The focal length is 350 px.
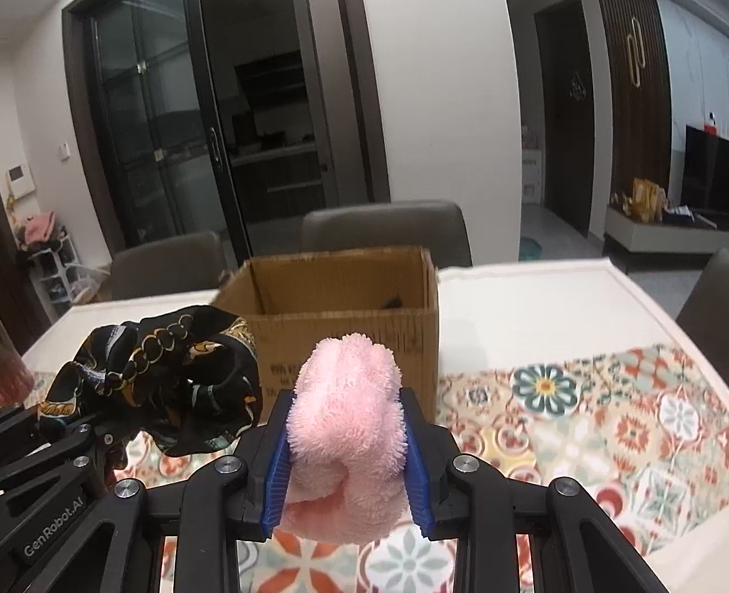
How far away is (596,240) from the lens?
2339 mm

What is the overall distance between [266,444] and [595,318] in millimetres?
571

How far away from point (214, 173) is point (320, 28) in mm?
851

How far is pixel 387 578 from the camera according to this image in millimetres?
219

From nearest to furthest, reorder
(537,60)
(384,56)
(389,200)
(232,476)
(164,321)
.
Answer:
(232,476), (164,321), (384,56), (389,200), (537,60)

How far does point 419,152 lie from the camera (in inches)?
52.00

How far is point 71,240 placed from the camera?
1.506 meters

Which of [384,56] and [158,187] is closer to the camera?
[384,56]

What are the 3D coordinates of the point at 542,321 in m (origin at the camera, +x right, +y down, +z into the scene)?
(0.282, 0.037, 0.498)

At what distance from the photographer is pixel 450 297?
0.590 m

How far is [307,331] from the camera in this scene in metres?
0.307

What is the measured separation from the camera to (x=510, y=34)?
1.020 metres

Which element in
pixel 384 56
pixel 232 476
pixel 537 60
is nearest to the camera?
pixel 232 476

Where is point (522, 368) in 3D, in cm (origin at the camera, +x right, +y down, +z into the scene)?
(21.0, 9.3, 41.9)

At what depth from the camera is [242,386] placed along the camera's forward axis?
136 mm

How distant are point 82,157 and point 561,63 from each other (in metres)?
3.690

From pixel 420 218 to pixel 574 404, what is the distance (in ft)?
1.642

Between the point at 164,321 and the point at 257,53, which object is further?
the point at 257,53

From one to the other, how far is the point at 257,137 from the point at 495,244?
9.517ft

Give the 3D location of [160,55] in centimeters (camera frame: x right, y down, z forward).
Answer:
(-95.6, -117.9, 115.3)

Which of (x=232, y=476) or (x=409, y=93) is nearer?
(x=232, y=476)

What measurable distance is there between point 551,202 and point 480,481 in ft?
12.170

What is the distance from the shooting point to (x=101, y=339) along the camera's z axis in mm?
124
